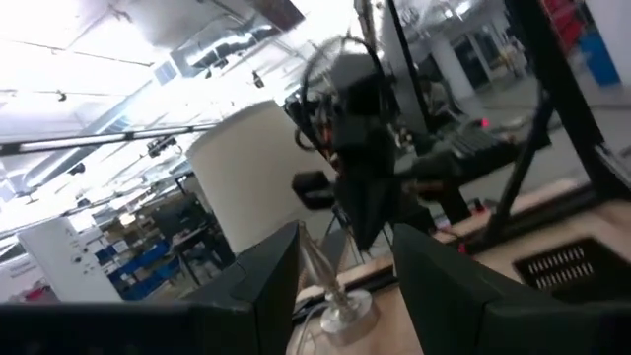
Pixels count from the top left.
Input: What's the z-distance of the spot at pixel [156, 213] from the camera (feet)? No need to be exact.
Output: About 15 ft
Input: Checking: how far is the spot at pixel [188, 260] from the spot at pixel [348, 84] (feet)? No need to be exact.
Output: About 16 ft
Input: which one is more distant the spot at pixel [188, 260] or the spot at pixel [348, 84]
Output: The spot at pixel [188, 260]
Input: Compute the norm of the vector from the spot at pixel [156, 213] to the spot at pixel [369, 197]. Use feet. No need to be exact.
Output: About 16 ft
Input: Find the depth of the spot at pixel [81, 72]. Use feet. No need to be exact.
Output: About 9 ft
